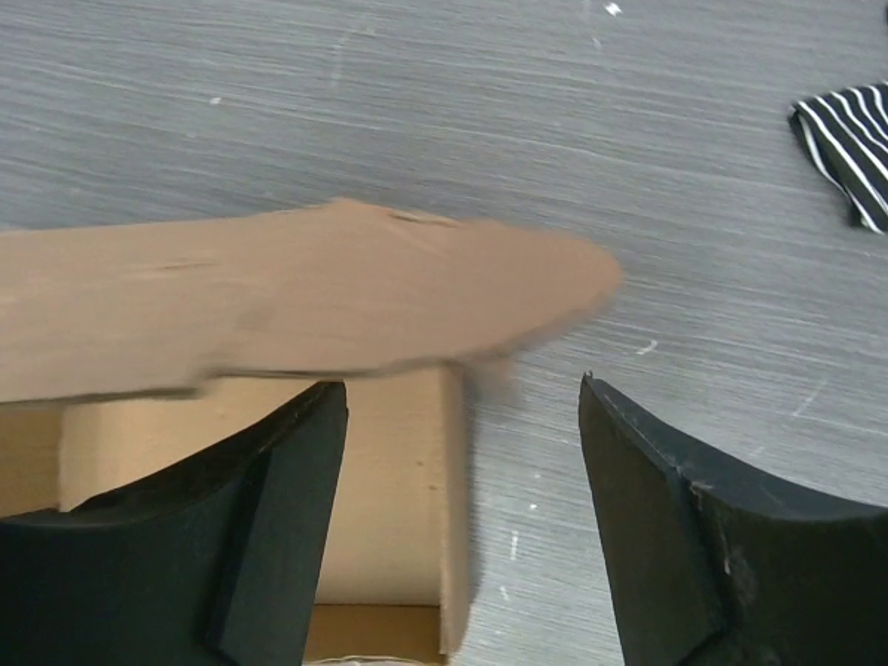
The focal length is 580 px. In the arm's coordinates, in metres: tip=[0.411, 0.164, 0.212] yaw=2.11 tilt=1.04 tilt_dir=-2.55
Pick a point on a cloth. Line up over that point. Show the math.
Cloth: pixel (873, 139)
Going straight down, the gripper lands at: (493, 400)
Error right in the image ≈ 0.211 m
Error up in the image ≈ 0.138 m
Image right, in the arm's axes = (cos(yaw), sin(yaw)) = (cos(2.11), sin(2.11)) = (-0.513, 0.858)
Image up, in the arm's axes = (-sin(yaw), cos(yaw)) = (-0.858, -0.513)
Move = error right × image right + error up × image up = 0.211 × (-0.513, 0.858) + 0.138 × (-0.858, -0.513) = (-0.227, 0.110) m
Target = tip + move = (0.411, 0.164) + (-0.227, 0.110) = (0.184, 0.274) m
Length of the move = √((-0.227)² + 0.110²) = 0.252 m
Lined up before the move (within 0.02 m)? 0.252 ≥ 0.02, so no
